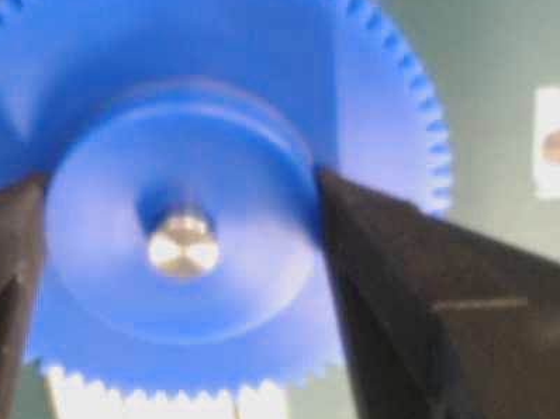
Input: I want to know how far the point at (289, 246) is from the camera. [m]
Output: 0.158 m.
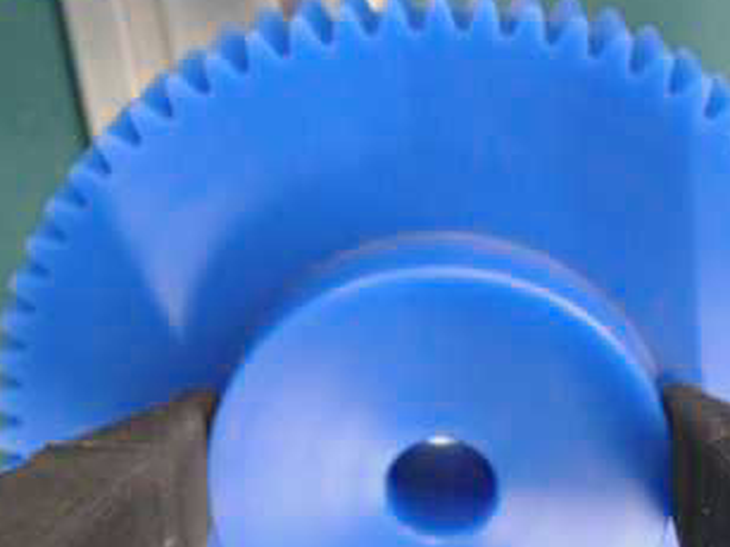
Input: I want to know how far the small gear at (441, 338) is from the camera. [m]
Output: 0.153 m.
